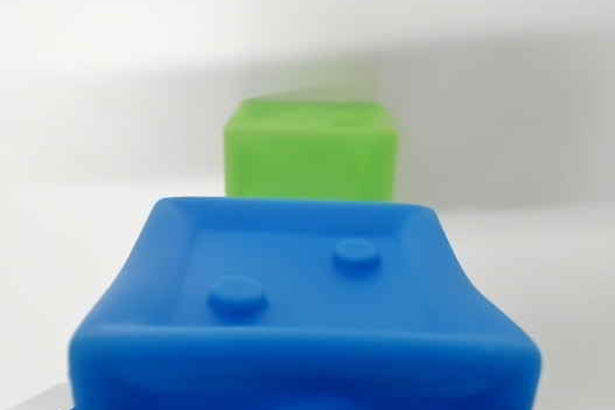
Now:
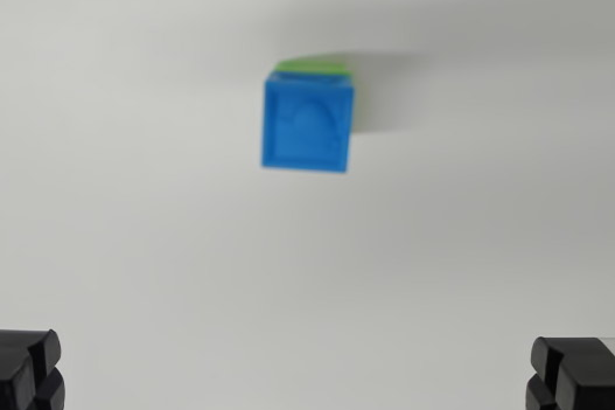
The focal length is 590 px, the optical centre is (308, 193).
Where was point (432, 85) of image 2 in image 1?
[542, 143]
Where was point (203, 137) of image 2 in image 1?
[103, 239]
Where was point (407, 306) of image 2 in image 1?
out of view
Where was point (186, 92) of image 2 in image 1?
[64, 158]
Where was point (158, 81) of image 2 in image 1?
[9, 136]
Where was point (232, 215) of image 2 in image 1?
hidden
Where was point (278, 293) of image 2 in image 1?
out of view
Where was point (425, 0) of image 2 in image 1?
out of view
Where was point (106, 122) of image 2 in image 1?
out of view
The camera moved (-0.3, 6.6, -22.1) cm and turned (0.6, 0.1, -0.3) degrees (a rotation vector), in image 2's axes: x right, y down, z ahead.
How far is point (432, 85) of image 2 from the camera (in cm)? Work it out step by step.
In image 1: (542, 143)
Lens distortion: small
Without the rotation = (542, 143) rotated by (-0.6, -0.1, 0.3) degrees = (541, 150)
Parallax in x = 541 − 432 = 109 px
Pixels from centre = 541 − 308 = 233 px
Depth = (focal length × move right − pixels from centre × move ahead) ÷ parallax = (590 × (-0.3) − 233 × (-22.1)) ÷ 109 = (-177 − (-5149.3)) ÷ 109 = 4972.3 ÷ 109 = 45.6 cm
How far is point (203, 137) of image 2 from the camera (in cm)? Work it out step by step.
In image 1: (103, 239)
Lens distortion: small
Without the rotation = (103, 239) rotated by (-0.6, -0.1, 0.3) degrees = (101, 244)
Parallax in y = 244 − 137 = 107 px
Pixels from centre = 244 − 193 = 51 px
Depth = (focal length × move down − pixels from centre × move ahead) ÷ parallax = (590 × 6.6 − 51 × (-22.1)) ÷ 107 = (3894 − (-1127.1)) ÷ 107 = 5021.1 ÷ 107 = 46.9 cm
